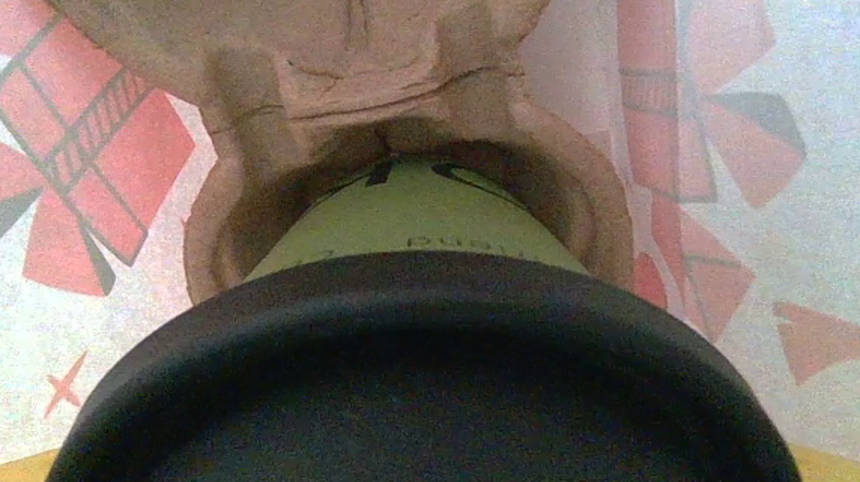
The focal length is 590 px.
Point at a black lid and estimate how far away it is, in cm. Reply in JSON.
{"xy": [457, 322], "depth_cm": 5.5}
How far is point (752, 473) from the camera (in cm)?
6.3
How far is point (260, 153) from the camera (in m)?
0.126
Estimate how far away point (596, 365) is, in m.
0.059
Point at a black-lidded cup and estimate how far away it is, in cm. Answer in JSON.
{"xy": [420, 404], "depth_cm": 5.4}
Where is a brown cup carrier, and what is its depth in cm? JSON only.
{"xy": [293, 74], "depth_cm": 12.3}
